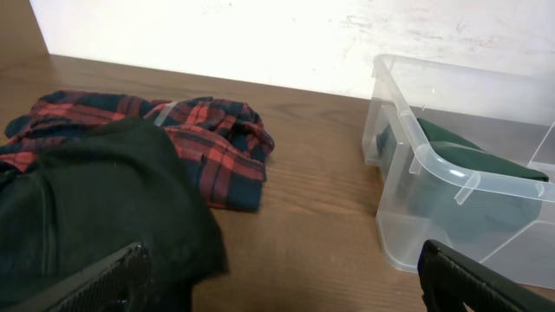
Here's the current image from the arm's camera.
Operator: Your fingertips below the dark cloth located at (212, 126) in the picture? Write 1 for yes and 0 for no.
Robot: 1
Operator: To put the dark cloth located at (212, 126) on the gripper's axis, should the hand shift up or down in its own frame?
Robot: down
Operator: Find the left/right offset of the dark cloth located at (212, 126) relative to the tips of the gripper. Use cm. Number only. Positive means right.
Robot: -7.9
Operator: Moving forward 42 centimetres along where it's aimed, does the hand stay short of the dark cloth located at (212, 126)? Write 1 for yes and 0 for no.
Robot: 0
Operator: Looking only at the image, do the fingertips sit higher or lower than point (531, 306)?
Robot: higher
